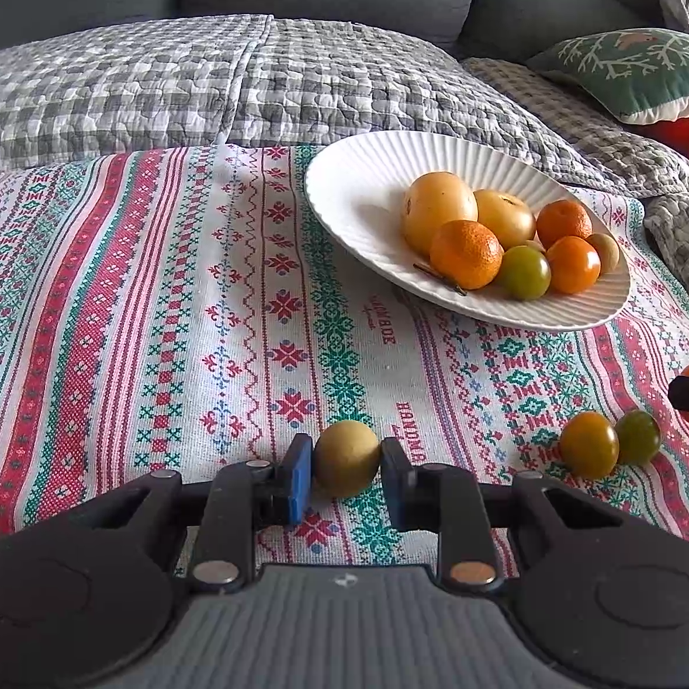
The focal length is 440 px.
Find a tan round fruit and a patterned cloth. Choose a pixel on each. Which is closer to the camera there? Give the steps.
Tan round fruit: at (347, 459), depth ≈ 14.0 cm
Patterned cloth: at (124, 326), depth ≈ 18.9 cm
Comparison: 14.0 < 18.9
Closer to the camera: tan round fruit
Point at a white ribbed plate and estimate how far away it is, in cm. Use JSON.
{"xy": [358, 191], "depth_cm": 26.1}
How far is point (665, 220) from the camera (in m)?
0.326
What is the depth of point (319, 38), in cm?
52.9
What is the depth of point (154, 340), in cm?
18.8
